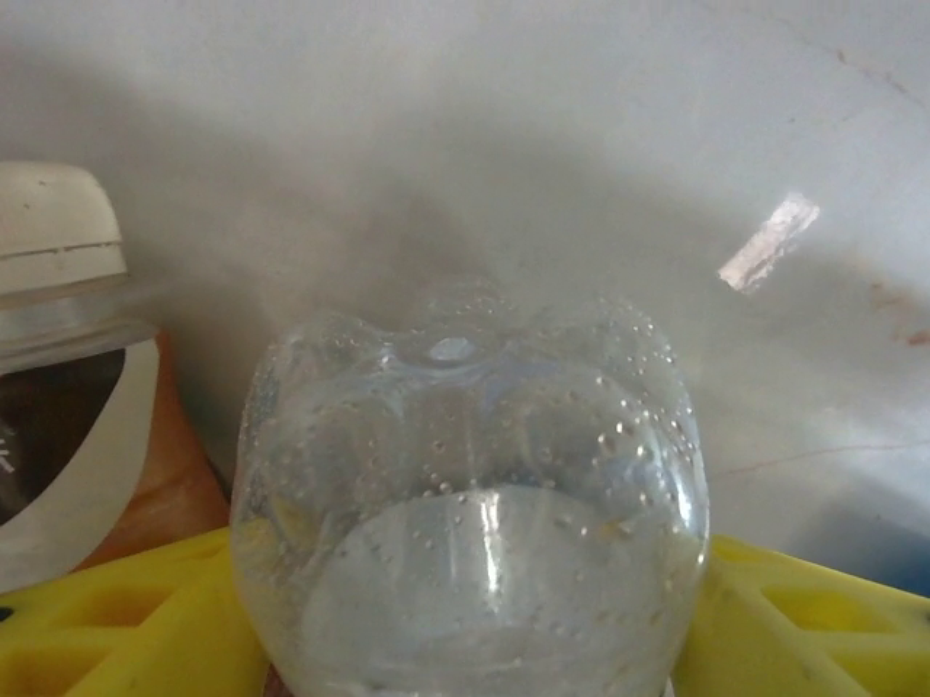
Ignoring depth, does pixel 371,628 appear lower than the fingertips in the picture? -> yes
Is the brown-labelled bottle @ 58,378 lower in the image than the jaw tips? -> no
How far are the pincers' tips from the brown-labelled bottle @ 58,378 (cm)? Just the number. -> 6.7
